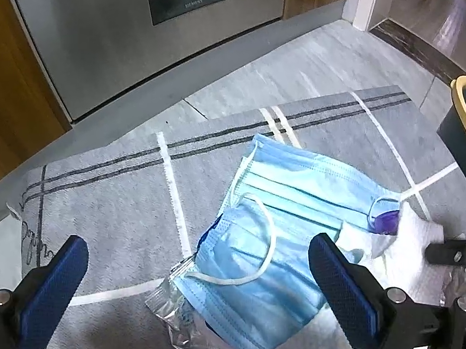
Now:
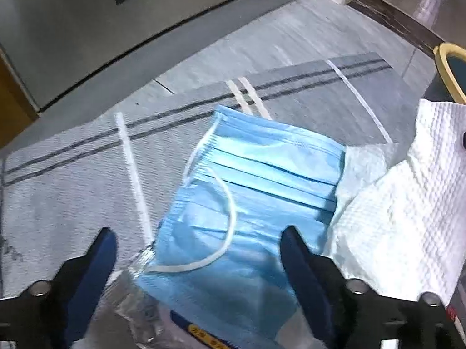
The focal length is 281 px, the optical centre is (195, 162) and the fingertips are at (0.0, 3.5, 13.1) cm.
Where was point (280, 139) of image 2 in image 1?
[309, 166]
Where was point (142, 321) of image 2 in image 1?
[179, 325]
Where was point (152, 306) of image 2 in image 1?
[189, 312]
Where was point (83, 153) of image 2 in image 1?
[126, 168]
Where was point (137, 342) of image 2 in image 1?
[173, 344]
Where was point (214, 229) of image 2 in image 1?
[251, 253]
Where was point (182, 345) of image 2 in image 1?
[214, 348]
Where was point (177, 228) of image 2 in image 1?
[218, 245]
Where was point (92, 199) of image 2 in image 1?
[134, 212]
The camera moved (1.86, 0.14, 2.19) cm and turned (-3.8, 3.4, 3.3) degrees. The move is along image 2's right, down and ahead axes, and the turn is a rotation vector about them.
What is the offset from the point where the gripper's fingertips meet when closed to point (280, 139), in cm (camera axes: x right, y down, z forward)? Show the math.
Match in image 1: (309, 166)
Lens distortion: too large to triangulate
Depth ≈ 22.9 cm
Right of the camera ≈ 7.2 cm
Down from the camera ≈ -2.0 cm
From the fingertips = (right, down, depth) − fingertips = (7.2, -2.0, 22.9) − (0.0, 3.5, 13.1) = (7.2, -5.5, 9.8) cm
Between the fingers? no
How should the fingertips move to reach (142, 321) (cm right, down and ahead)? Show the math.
Match in image 1: (179, 325)
Lens distortion: too large to triangulate
Depth ≈ 15.6 cm
Right of the camera ≈ -3.4 cm
Down from the camera ≈ 10.1 cm
From the fingertips = (right, down, depth) − fingertips = (-3.4, 10.1, 15.6) − (0.0, 3.5, 13.1) = (-3.4, 6.6, 2.5) cm
Between the fingers? no
